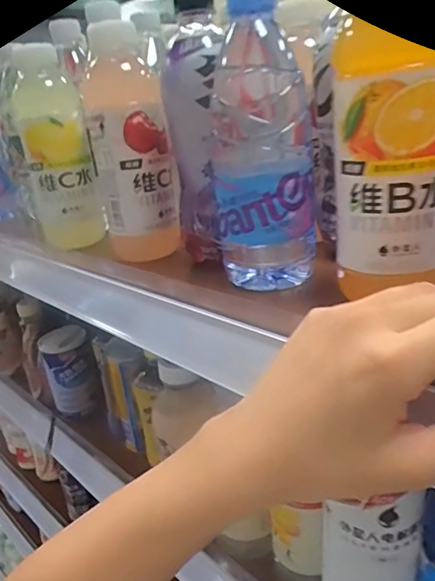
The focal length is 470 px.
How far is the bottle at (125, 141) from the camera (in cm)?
40.8
